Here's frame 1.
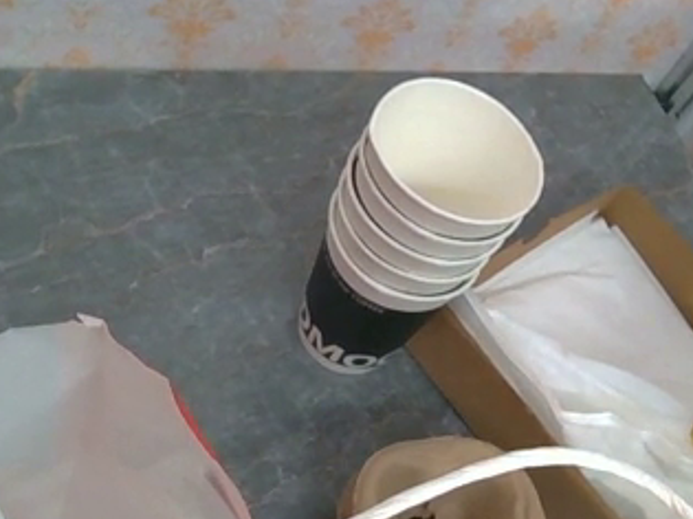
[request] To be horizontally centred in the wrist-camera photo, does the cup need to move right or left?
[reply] left
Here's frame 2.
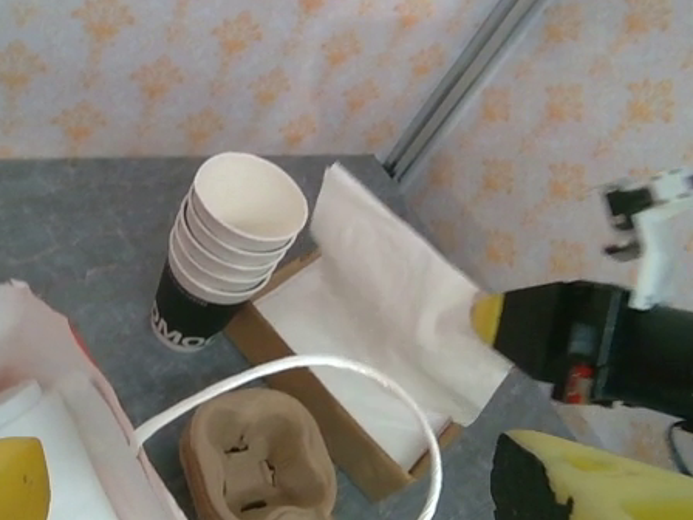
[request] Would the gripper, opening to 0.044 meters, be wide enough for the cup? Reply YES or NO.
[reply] NO
